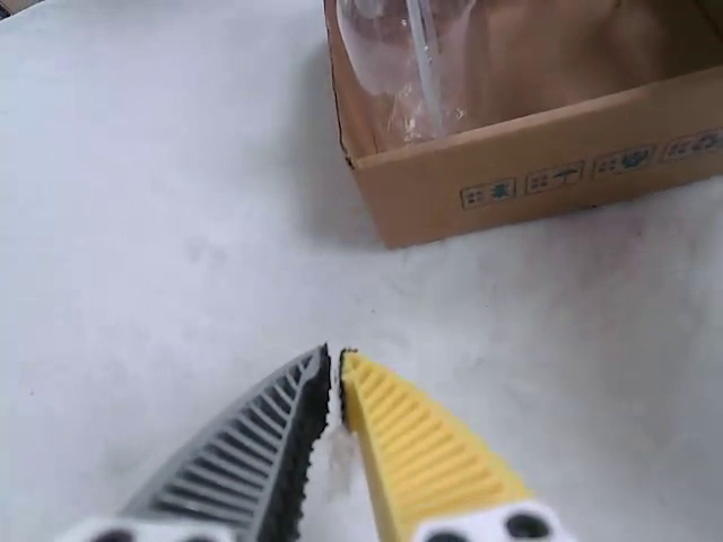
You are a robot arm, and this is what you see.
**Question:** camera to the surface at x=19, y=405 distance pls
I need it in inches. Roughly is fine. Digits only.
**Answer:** 9

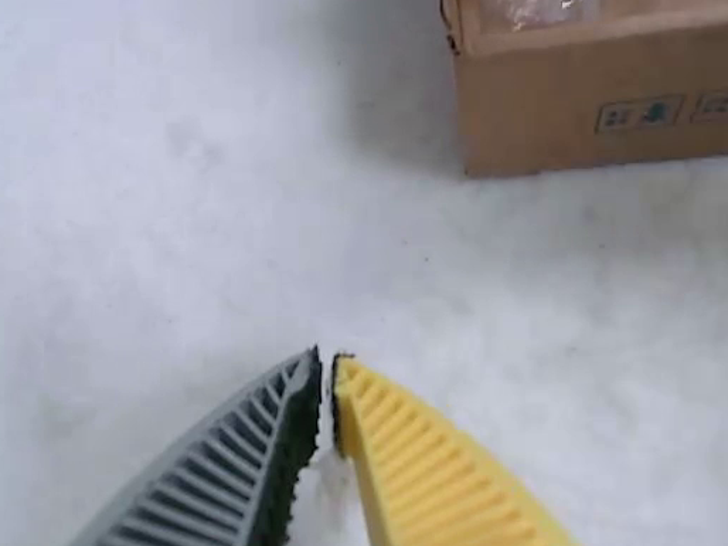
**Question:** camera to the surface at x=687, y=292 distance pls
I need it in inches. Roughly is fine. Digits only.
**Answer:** 6

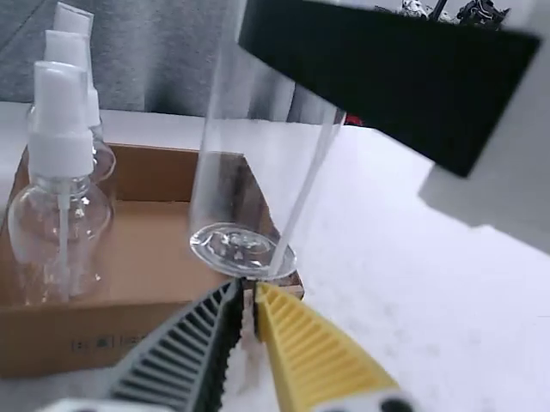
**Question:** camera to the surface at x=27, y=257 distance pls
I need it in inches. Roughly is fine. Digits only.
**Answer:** 7

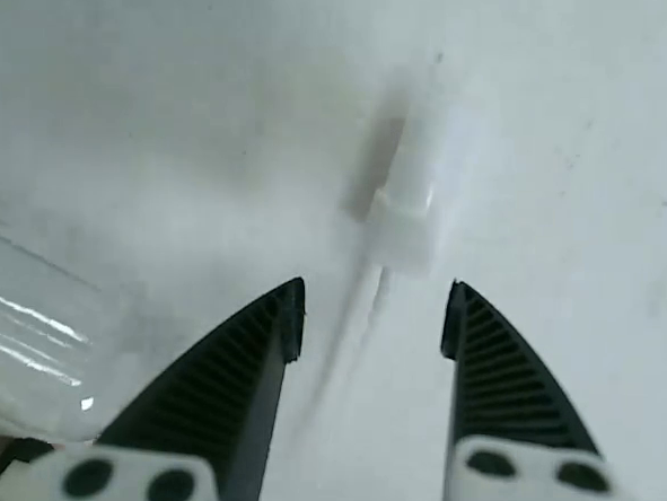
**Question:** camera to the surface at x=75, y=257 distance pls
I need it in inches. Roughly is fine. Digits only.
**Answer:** 7

